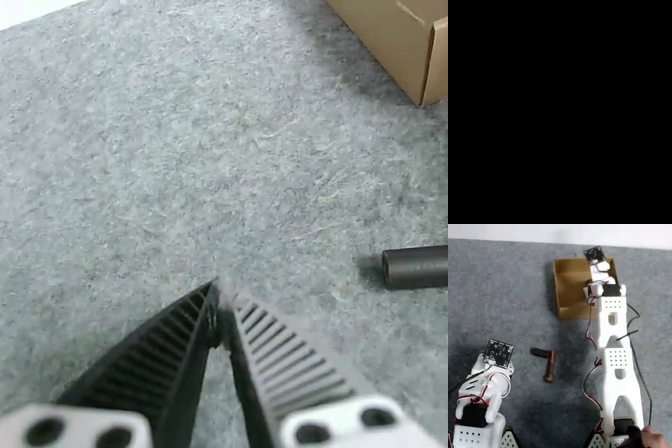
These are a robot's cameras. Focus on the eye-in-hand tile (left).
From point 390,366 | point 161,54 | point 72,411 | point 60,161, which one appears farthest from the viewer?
point 161,54

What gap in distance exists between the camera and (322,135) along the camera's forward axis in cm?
23.8

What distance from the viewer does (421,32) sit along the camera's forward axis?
0.196 m

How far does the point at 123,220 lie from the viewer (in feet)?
0.806

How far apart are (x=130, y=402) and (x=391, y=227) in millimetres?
153

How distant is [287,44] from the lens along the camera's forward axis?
0.952 ft

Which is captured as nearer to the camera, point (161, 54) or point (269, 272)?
point (269, 272)

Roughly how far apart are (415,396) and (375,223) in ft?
0.256

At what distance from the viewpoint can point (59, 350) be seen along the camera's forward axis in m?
0.213

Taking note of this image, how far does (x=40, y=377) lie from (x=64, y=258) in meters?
0.065

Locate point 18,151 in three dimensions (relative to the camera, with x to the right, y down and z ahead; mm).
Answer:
(-147, -52, 309)

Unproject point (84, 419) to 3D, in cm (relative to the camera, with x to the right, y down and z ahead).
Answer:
(-2.4, 3.3, 7.3)

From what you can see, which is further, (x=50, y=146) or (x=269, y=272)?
(x=50, y=146)

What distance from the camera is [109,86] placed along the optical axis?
1.050ft

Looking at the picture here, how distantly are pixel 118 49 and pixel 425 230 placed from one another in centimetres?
27.6

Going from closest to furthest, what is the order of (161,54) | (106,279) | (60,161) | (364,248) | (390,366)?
(390,366) < (364,248) < (106,279) < (60,161) < (161,54)

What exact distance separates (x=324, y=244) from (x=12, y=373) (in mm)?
167

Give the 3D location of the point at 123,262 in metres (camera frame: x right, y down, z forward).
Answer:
(-0.054, 0.020, 0.230)

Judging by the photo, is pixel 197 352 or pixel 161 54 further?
pixel 161 54

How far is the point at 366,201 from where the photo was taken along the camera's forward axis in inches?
8.15

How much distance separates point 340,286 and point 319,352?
102mm

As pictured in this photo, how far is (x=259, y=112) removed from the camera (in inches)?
10.30

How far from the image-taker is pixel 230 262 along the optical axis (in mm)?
211
